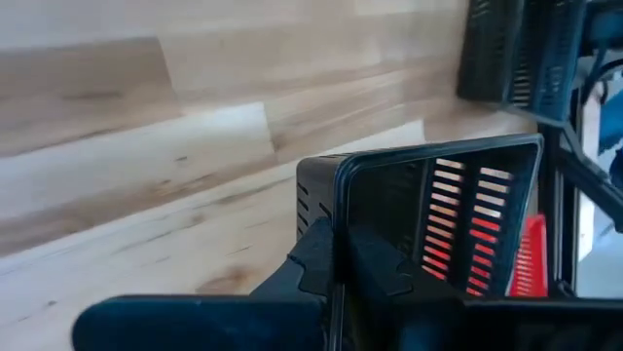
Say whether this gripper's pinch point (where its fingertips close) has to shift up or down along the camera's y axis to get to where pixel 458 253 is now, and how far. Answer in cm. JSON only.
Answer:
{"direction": "down", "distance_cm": 2.0}

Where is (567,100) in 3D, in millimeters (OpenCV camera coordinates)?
(239, -73, 294)

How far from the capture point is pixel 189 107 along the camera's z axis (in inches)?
7.04

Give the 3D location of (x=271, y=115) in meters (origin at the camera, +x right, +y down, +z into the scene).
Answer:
(-0.028, -0.041, 0.205)

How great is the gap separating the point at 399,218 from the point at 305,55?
12.3 centimetres

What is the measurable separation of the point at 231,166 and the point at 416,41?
7.27 inches

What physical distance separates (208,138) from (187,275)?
8.4 cm

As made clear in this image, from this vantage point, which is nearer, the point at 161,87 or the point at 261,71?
the point at 161,87

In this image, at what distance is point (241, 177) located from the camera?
0.201 m

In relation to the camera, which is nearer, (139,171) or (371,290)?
(371,290)

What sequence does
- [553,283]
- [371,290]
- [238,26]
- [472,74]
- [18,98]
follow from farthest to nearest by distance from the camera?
[553,283] > [472,74] > [238,26] > [18,98] > [371,290]

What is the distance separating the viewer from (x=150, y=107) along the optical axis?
0.169 meters

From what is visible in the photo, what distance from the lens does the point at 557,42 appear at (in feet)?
1.014

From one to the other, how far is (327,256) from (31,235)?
0.159 metres

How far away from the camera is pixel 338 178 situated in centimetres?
9.4

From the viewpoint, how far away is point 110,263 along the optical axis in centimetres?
17.0

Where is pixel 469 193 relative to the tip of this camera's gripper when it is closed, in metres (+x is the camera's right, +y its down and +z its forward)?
(0.070, -0.011, 0.052)

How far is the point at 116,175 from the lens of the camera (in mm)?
165

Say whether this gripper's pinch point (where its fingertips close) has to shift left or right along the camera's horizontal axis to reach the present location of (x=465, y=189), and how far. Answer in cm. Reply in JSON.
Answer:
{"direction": "right", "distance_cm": 6.9}

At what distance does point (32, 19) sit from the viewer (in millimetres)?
140

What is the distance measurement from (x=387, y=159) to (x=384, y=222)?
2.89 inches

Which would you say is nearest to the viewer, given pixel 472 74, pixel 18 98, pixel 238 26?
pixel 18 98

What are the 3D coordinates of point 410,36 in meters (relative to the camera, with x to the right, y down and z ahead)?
(0.079, -0.116, 0.256)

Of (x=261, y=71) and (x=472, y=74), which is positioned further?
(x=472, y=74)

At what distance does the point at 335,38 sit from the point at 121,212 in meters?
0.175

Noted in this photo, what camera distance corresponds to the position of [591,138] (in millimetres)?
400

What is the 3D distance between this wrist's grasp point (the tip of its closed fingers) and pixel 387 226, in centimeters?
6.7
